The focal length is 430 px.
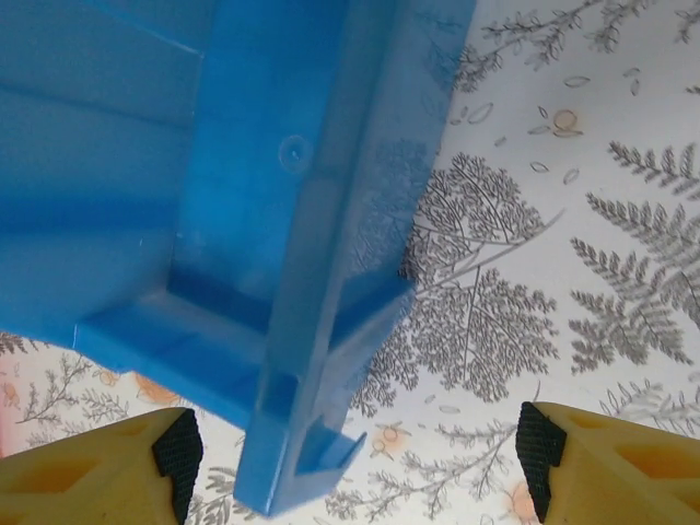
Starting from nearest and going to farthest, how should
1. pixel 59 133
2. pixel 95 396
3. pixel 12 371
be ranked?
pixel 59 133 → pixel 95 396 → pixel 12 371

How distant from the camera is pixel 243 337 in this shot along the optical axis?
215mm

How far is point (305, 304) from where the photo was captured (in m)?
0.087

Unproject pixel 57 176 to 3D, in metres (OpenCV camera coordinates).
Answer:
(-0.118, -0.034, 0.169)

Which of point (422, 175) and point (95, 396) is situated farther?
point (95, 396)

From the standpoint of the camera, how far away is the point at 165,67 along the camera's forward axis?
19.3 centimetres

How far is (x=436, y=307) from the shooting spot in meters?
0.191

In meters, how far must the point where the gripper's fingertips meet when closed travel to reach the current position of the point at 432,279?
0.106

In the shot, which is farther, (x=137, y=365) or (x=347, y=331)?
(x=137, y=365)

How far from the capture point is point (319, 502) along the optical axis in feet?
0.746

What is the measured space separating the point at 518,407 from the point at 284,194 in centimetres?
14.4

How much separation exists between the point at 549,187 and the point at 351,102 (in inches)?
4.59

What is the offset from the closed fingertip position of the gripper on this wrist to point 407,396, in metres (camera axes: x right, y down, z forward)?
(0.024, 0.028, 0.108)

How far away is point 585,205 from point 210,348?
173mm

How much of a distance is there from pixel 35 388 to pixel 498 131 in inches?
13.76

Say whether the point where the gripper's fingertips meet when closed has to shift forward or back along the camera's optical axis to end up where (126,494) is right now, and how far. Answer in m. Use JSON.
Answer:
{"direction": "back", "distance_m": 0.028}

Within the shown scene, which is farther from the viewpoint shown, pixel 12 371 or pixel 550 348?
pixel 12 371

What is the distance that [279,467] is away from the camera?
96mm

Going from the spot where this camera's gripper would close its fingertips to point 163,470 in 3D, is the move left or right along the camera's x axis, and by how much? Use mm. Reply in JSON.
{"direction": "left", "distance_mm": 36}

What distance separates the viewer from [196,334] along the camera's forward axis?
0.686 ft

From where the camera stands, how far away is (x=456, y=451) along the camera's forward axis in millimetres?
196

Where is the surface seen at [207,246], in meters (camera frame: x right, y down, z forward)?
(-0.078, -0.008, 0.228)

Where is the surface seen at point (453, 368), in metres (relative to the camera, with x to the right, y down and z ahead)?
(0.045, 0.048, 0.192)

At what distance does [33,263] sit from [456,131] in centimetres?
18.1

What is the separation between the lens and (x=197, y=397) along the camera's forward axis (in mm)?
177

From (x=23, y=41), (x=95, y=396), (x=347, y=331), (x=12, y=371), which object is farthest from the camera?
(x=12, y=371)

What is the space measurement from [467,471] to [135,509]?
0.542 feet
